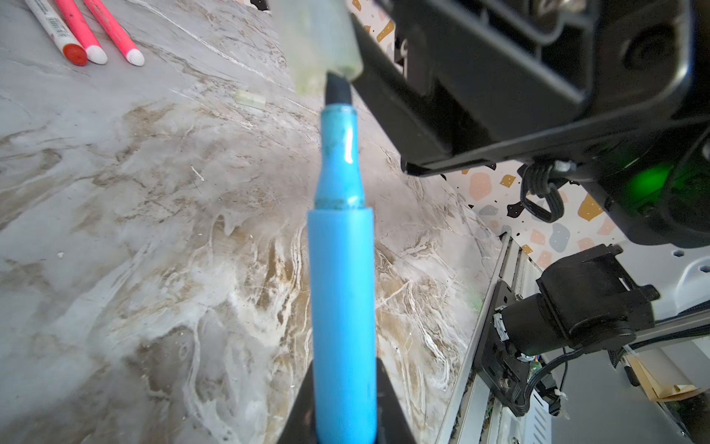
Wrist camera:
the spot at <151, 405> distance from viewpoint:
5.4in
the spot at <435, 214> distance from viewpoint:
17.8in
the spot at <145, 273> distance from viewpoint:
6.7in
the spot at <141, 149> distance from viewpoint:
8.6in
the spot at <222, 307> distance from viewpoint:
7.2in
the spot at <287, 426> distance from viewpoint:
2.5in
sensor-to-spot at <230, 169> distance:
10.2in
3D dist the spot at <230, 169> to the spot at <145, 273>:
4.9in
